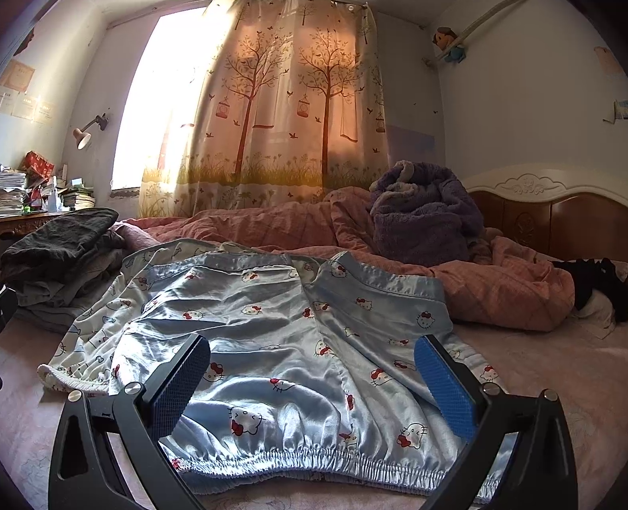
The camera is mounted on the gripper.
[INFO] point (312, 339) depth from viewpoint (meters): 0.299
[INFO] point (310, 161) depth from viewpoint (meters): 1.290
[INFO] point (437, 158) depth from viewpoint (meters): 1.493
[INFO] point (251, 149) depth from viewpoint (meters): 1.256
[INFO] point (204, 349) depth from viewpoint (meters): 0.092
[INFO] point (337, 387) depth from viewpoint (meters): 0.207
